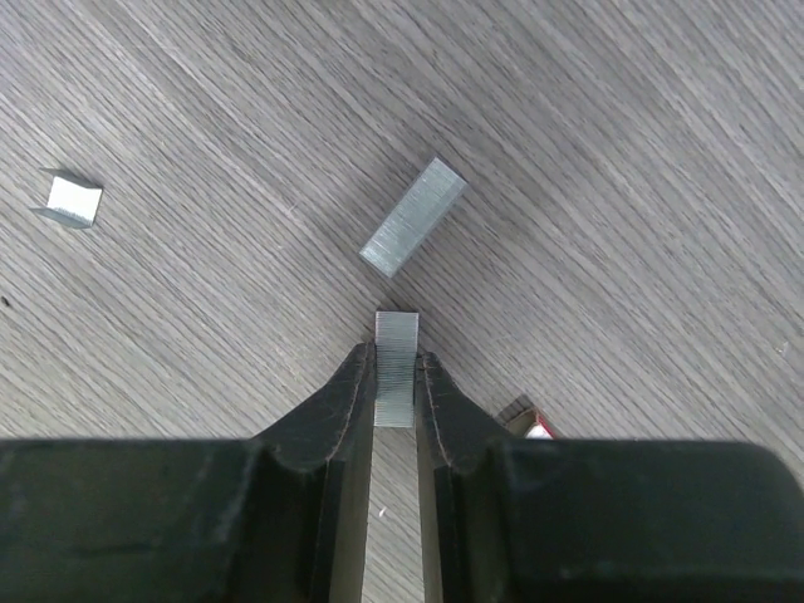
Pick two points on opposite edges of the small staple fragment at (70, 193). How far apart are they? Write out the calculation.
Real size ≈ 1.5 cm
Endpoints: (59, 223), (78, 175)
Size in the image = sqrt((78 - 59)^2 + (223 - 175)^2) = 52 px
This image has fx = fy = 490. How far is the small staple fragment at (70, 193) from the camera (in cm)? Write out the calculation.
Distance = focal length * real size / size in the image = 490 * 1.5 / 52 = 14.1 cm
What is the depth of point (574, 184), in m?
0.140
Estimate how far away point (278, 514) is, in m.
0.046
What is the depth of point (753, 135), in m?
0.137
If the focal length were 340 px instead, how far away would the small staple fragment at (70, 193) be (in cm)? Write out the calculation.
Distance = focal length * real size / size in the image = 340 * 1.5 / 52 = 9.8 cm
